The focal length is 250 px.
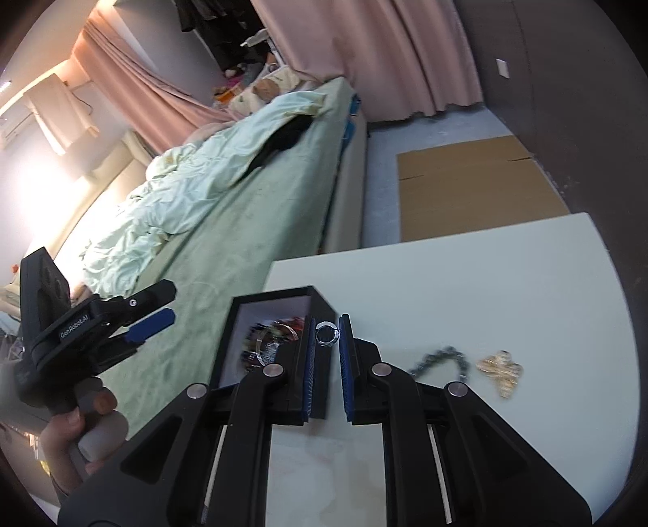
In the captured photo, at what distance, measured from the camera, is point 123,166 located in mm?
1636

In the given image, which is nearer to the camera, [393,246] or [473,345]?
[473,345]

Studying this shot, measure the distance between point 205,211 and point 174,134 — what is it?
1708 millimetres

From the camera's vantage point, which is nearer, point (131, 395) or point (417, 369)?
point (417, 369)

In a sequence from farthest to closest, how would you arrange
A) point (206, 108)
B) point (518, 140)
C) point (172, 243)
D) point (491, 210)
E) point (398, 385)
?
point (206, 108), point (518, 140), point (491, 210), point (172, 243), point (398, 385)

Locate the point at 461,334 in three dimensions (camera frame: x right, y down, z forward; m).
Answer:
(0.121, 0.065, 0.190)

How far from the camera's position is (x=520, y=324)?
16.3cm

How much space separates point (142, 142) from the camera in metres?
1.73

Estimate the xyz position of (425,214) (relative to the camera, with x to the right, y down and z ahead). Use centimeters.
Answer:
(38.3, -17.5, 88.2)

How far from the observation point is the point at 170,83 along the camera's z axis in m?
1.29

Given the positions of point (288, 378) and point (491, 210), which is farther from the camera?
point (491, 210)

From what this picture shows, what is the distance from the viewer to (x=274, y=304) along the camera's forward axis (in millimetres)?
259

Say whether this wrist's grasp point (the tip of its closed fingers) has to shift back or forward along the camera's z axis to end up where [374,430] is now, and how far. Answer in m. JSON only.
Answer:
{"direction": "forward", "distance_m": 0.044}

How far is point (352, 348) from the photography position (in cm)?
9.0

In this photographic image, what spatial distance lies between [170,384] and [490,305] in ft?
1.47

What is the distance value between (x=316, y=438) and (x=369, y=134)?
1.65 metres

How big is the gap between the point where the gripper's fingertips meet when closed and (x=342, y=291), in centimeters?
15.4

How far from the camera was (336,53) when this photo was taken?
1075 mm

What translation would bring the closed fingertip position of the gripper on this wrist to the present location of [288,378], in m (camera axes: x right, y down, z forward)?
(-0.014, 0.005, -0.049)

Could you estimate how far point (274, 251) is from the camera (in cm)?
40.9

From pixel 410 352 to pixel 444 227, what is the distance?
0.72 m

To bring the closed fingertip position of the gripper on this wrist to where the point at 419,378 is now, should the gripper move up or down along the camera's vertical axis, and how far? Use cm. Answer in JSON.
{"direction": "down", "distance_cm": 6.4}

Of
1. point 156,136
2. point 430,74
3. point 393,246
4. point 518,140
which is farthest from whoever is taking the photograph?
point 156,136

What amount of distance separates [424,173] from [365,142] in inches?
14.87

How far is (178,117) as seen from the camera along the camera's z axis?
153.8cm

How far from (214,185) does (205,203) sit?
59mm

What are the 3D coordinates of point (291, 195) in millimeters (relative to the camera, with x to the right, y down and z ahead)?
(-68, -135, 505)
